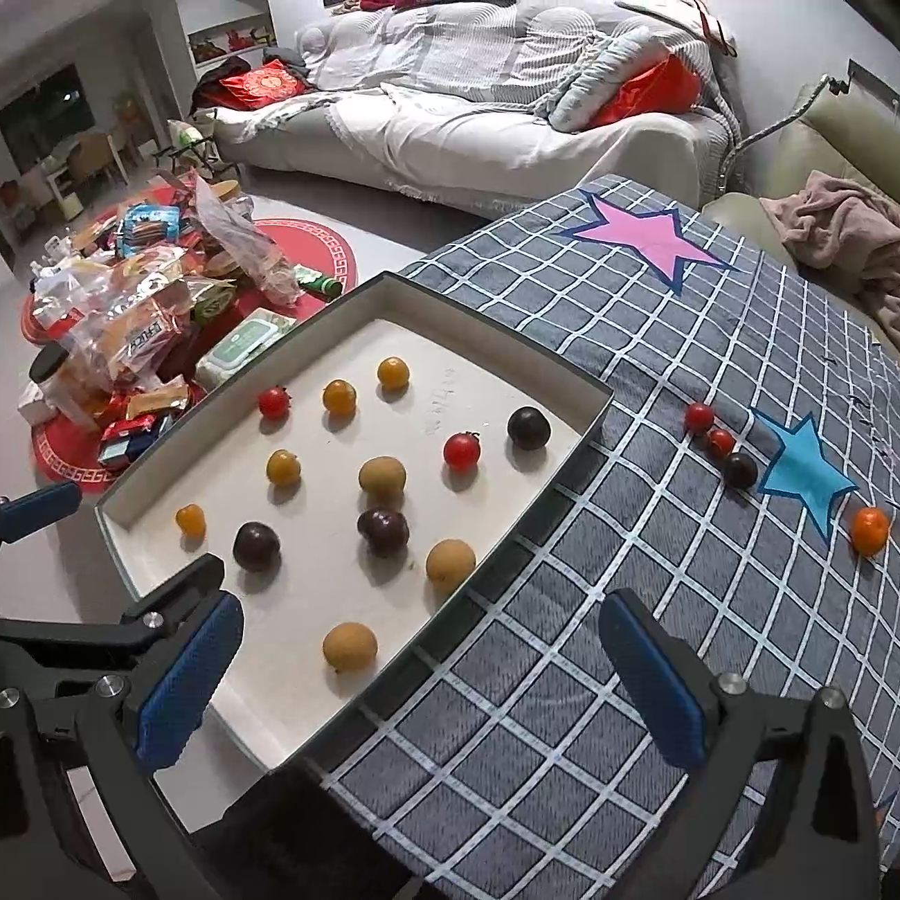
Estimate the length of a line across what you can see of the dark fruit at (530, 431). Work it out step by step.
True span ≈ 2.7 cm
Edge pixels: (516, 410), (541, 447)
Span in the image = sqrt((541 - 516)^2 + (447 - 410)^2) = 45 px
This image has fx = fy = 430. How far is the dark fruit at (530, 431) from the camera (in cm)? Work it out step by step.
Distance = focal length * true span / span in the image = 430 * 2.7 / 45 = 25.8 cm
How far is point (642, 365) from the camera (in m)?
0.288
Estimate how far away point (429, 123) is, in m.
0.999
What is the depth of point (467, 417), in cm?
28.0
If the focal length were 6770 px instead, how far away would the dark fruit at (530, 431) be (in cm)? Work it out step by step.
Distance = focal length * true span / span in the image = 6770 * 2.7 / 45 = 406.2 cm
